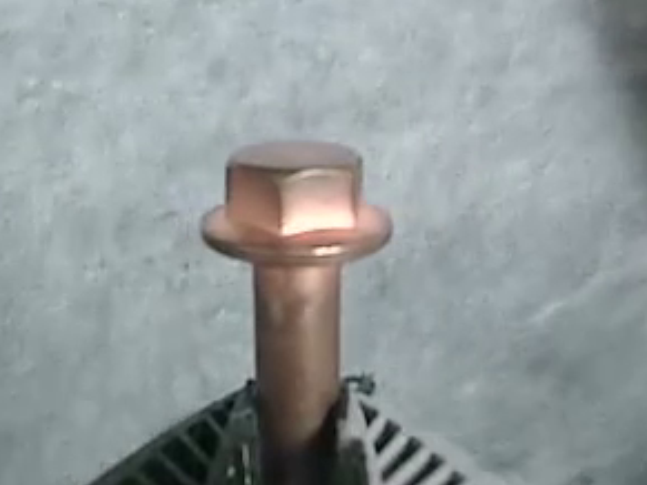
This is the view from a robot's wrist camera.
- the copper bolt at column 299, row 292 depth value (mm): 116
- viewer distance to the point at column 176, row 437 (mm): 118
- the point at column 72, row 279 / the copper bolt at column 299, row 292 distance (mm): 168
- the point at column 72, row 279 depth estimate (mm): 271
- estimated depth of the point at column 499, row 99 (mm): 304
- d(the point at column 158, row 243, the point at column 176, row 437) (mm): 163
